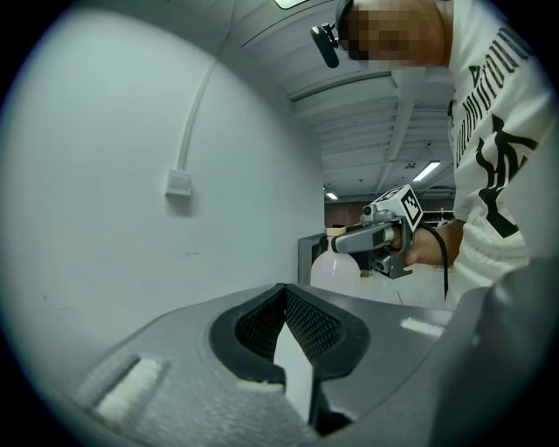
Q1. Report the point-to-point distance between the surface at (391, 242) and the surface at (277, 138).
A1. 1.099 meters

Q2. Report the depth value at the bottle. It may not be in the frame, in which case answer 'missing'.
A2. 0.173 meters

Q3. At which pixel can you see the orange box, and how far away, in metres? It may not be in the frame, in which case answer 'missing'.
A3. missing

